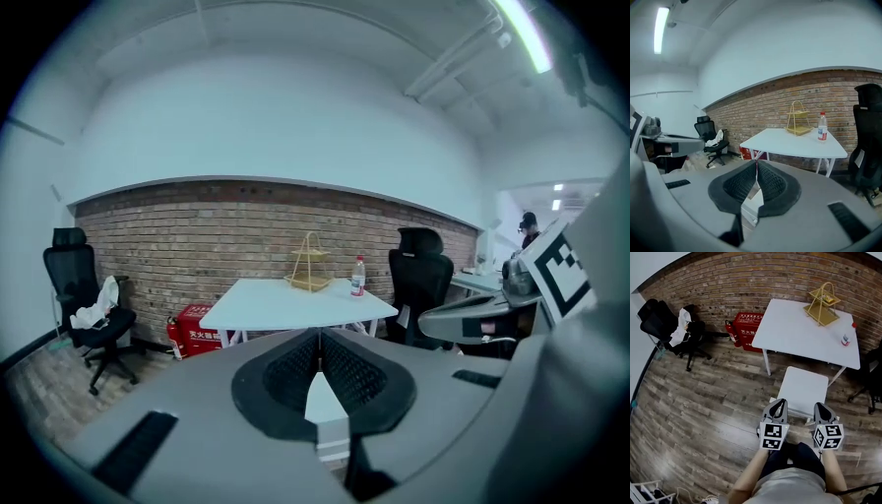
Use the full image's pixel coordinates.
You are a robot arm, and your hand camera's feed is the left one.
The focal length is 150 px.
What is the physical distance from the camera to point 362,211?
113.3 centimetres

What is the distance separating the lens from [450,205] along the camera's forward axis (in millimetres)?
1263

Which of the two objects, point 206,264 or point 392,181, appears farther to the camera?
point 392,181

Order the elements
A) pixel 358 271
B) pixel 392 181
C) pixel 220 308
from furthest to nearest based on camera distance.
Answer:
pixel 392 181, pixel 358 271, pixel 220 308

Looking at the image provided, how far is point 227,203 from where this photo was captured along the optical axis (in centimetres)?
88.4

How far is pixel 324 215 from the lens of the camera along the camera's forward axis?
106.0 centimetres

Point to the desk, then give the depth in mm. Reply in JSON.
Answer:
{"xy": [286, 302], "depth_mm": 658}

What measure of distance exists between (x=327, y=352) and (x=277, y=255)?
0.95 meters

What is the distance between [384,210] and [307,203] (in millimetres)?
662

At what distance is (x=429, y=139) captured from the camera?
3.654 ft

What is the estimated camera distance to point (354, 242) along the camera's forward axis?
1.14 m

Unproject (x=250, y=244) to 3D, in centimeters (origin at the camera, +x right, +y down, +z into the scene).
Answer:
(-45.1, -6.3, 95.1)

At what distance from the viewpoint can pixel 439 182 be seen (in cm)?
119.1

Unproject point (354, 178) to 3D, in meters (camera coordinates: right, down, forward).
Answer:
(0.258, -0.525, 0.958)

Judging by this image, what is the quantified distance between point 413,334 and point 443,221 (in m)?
1.38

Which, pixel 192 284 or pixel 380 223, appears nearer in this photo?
pixel 192 284

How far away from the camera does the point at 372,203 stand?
3.780ft

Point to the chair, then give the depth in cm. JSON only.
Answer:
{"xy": [419, 281], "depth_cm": 80.7}

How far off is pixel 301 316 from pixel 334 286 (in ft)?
1.40
